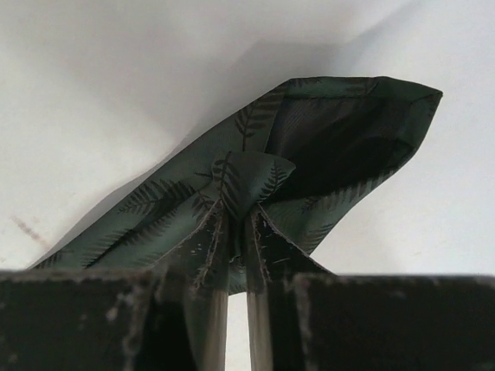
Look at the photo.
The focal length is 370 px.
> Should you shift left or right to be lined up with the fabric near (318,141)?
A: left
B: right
B
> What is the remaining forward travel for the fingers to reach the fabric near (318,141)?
0.7 in
